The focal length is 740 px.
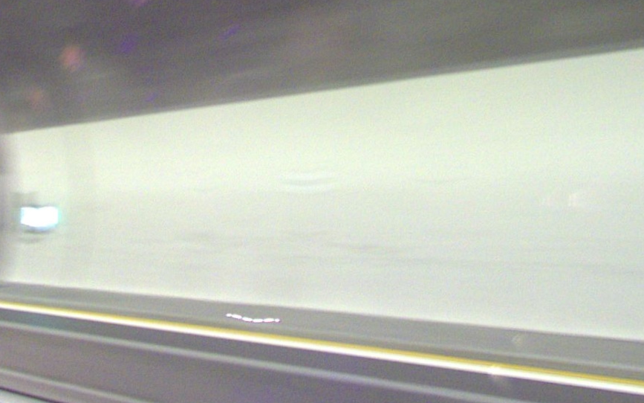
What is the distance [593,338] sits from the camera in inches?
320

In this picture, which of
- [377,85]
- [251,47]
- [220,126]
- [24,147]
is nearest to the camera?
[377,85]

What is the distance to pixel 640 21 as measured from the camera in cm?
823

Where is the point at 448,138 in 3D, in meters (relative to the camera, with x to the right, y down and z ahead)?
(1.52, -0.75, 9.55)

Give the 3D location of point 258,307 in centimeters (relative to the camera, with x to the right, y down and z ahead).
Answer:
(-89, 142, 1027)

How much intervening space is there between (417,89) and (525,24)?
4.85ft

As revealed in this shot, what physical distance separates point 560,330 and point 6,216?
11.0 meters

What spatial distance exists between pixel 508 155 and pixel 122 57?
20.7ft

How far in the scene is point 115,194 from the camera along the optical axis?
12836 mm

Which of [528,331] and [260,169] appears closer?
[528,331]

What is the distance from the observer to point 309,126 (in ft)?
34.7

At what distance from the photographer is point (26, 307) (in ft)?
35.8

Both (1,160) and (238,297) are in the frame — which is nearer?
(238,297)

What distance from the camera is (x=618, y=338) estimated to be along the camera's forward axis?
809cm

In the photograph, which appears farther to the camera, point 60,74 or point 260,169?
point 60,74

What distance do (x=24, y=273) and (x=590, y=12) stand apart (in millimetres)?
10772

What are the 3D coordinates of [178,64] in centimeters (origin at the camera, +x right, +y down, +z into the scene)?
(-224, -209, 1138)

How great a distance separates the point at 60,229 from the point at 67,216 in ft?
1.03

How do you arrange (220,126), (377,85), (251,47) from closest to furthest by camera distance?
(377,85)
(251,47)
(220,126)

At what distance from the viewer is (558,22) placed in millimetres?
8661

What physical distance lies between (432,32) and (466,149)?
145cm

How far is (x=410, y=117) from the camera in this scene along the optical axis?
979 cm

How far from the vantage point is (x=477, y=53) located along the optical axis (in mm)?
9192
